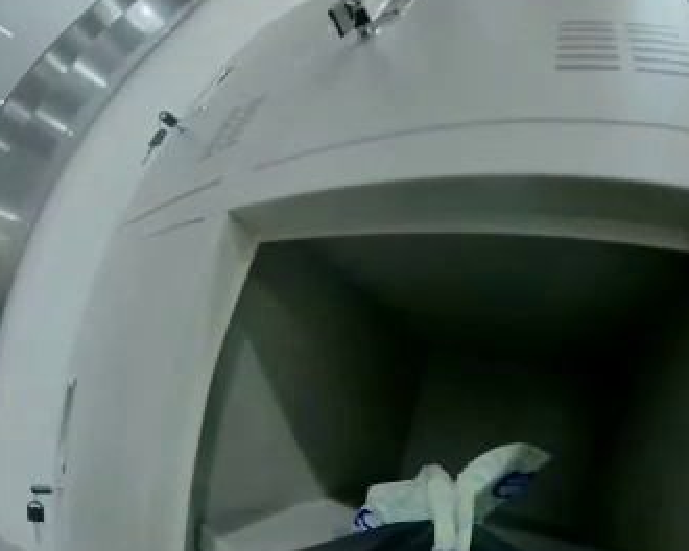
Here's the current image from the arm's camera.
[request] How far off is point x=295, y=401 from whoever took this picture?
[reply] 27.8 centimetres from the camera.
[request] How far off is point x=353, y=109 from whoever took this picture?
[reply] 18.4 centimetres from the camera.
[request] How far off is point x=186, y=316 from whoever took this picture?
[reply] 19.6 centimetres from the camera.
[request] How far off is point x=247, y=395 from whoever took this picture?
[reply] 23.7 centimetres from the camera.
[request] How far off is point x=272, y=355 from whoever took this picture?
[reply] 25.8 centimetres from the camera.
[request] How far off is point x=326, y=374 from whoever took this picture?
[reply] 30.8 centimetres from the camera.
